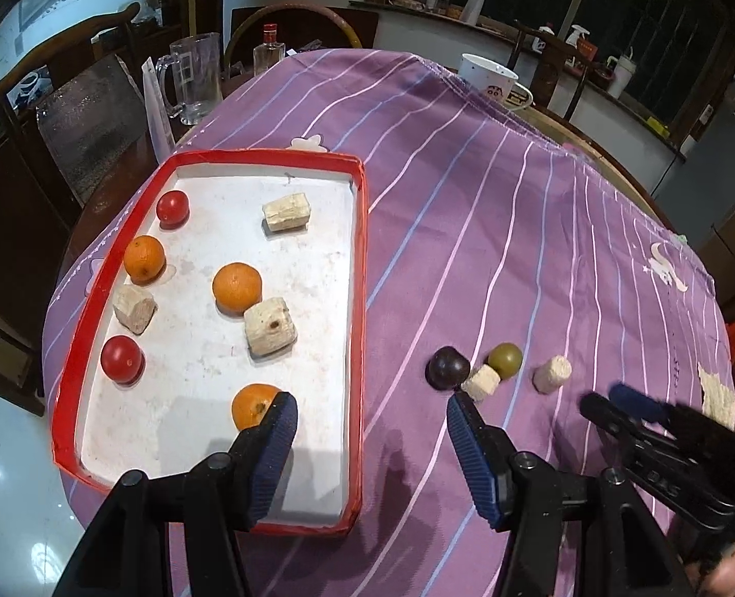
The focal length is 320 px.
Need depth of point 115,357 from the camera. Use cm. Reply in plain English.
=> The depth of point 115,357 is 15.3 centimeters.
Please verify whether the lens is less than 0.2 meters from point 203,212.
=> No.
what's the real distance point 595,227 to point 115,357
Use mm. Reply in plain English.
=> The direct distance between point 595,227 and point 115,357 works out to 534 millimeters.
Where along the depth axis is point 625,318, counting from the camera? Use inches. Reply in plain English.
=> Point 625,318 is at a depth of 10.7 inches.
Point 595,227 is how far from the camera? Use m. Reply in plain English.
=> Relative to the camera, point 595,227 sits at a depth of 0.349 meters.
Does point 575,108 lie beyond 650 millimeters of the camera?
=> Yes.
